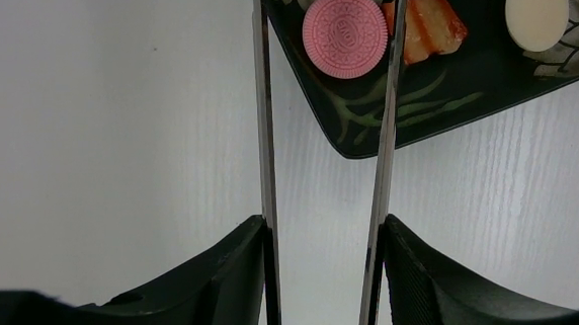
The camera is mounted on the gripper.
I need to line up with the food near (535,0). How far sideways?
[a] 0.101 m right [b] 0.101 m left
[a] 0.101 m right
Project the fingertip-to-pink disc vector onto the approach axis: how long is it?
[a] 0.104 m [b] 0.194 m [c] 0.055 m [d] 0.030 m
[a] 0.104 m
Sighting down the gripper, is the pink disc within 0.01 m of that line?
[a] No [b] Yes
[a] No
Distance between end-effector fingertips and the dark floral plate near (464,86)?
[a] 0.214 m [b] 0.113 m
[b] 0.113 m
